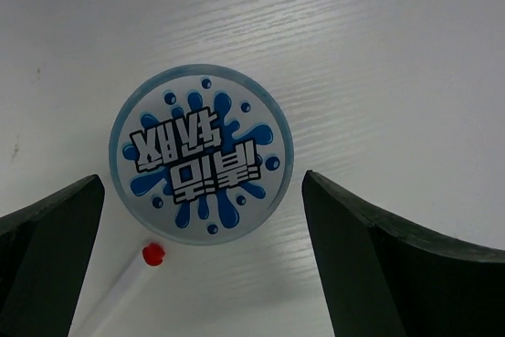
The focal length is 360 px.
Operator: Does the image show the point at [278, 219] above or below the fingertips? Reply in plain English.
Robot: In the image, the point at [278, 219] is below the fingertips.
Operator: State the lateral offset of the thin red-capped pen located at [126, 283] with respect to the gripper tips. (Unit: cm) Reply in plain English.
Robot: Should be 4.5 centimetres to the left.
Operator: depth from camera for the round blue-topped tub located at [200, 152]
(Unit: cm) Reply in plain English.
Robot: It's roughly 12.5 centimetres from the lens.
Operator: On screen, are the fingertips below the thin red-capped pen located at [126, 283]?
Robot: No.
